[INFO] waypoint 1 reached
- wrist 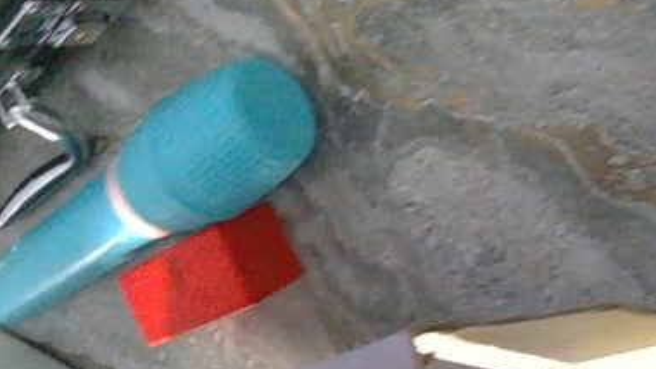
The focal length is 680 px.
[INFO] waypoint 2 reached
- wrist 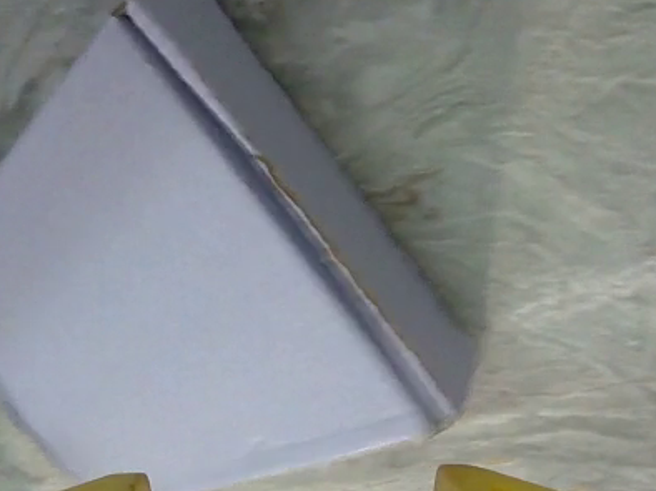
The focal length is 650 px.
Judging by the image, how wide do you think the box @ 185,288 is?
5.1 inches

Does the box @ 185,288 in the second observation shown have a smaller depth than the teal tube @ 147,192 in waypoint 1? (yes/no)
yes

